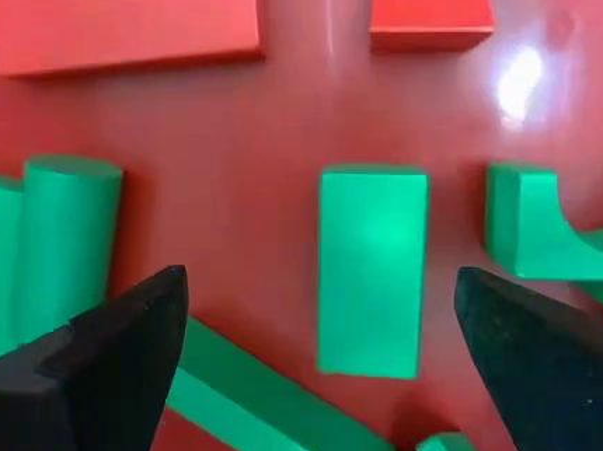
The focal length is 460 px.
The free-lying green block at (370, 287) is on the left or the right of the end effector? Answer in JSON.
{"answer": "right"}
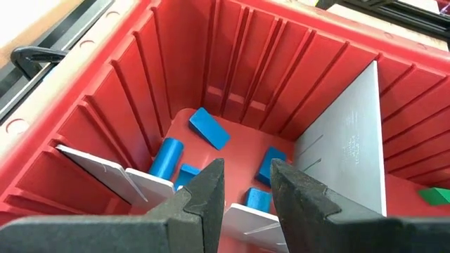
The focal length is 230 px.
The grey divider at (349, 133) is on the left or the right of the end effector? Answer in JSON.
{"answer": "right"}
